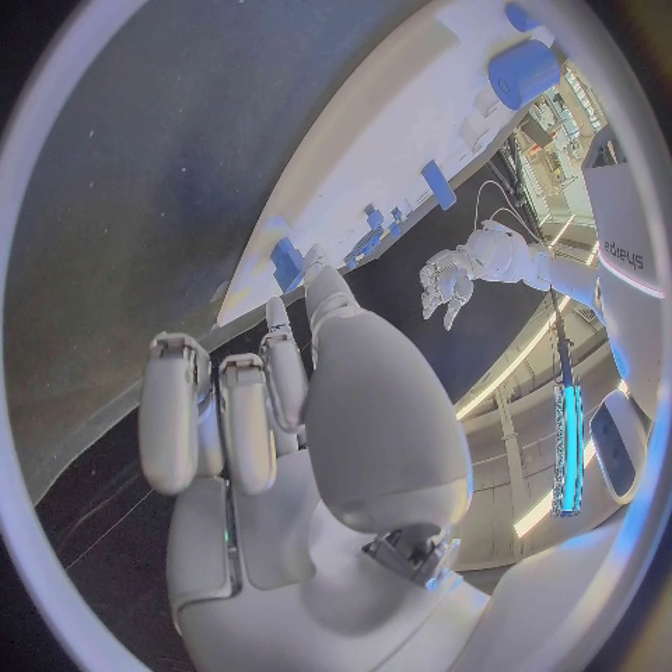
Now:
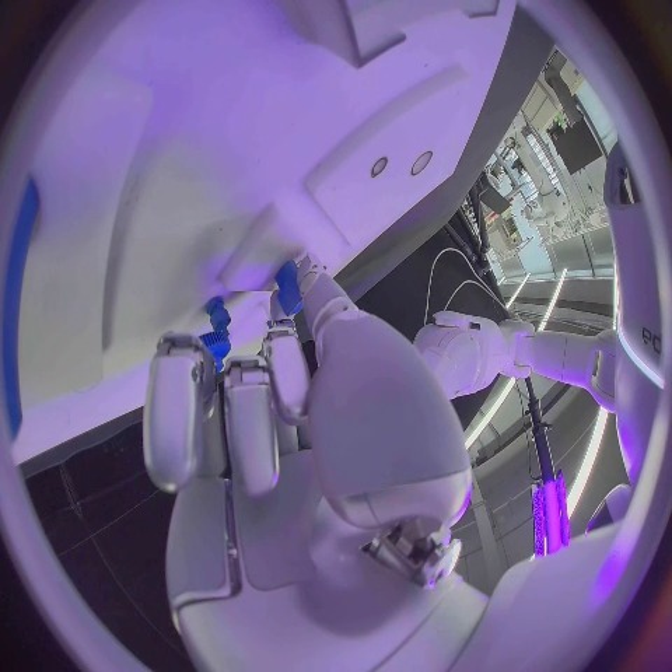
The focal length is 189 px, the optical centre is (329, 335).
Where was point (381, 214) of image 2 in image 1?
[454, 169]
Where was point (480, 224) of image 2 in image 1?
[517, 164]
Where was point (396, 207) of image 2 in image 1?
[461, 164]
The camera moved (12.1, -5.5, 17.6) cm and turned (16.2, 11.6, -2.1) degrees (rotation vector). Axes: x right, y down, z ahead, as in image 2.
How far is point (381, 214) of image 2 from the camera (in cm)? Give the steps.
Match in image 1: (454, 169)
Lens distortion: too large to triangulate
Estimated depth ~ 16.3 cm
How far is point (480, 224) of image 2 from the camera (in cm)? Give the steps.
Match in image 1: (517, 164)
Lens distortion: too large to triangulate
Estimated depth ~ 47.2 cm
